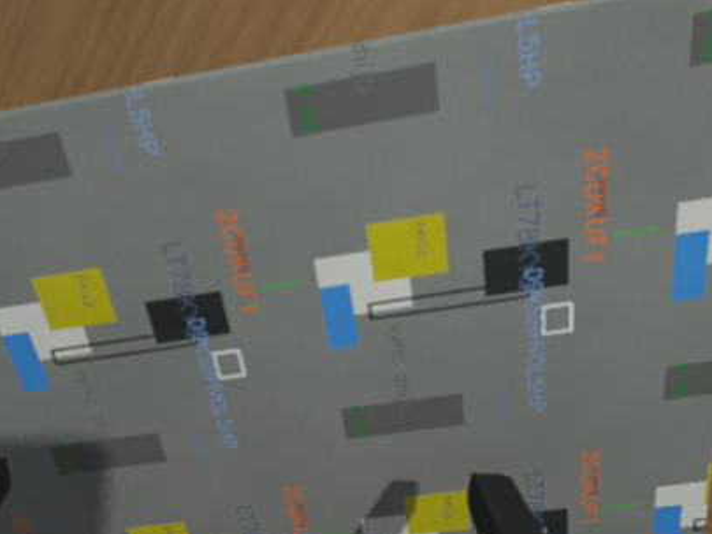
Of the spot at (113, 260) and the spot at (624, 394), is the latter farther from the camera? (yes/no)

yes

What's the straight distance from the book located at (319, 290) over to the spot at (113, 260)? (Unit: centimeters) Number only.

4.2

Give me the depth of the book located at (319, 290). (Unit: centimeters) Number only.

11.1

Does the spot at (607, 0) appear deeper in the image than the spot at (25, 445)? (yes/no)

no

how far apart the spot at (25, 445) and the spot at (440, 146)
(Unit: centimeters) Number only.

11.5

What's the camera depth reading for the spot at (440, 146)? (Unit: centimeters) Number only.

10.2

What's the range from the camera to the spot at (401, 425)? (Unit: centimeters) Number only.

12.5

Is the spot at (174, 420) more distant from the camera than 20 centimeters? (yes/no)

no

